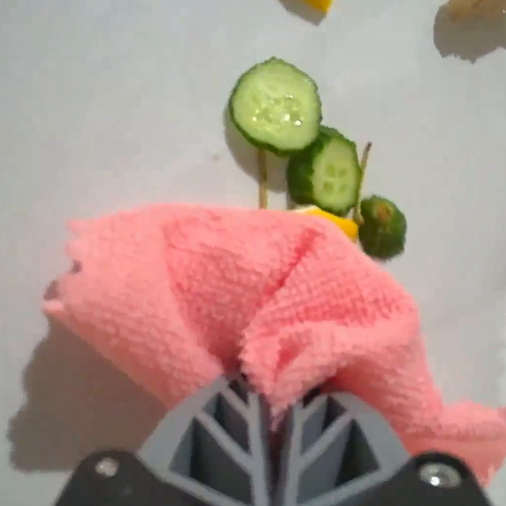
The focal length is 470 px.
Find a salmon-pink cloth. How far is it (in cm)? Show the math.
Pixel: (182, 293)
Opposite edges: (272, 417), (318, 218)
Size in the image = √((318 − 272)² + (417 − 218)²) = 204 px
Actual size ≈ 4.9 cm
Distance from the camera = focal length × actual size / size in the image = 470 × 4.9 / 204 = 11.3 cm
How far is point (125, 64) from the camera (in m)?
0.116
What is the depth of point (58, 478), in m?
0.098
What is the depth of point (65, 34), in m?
0.108
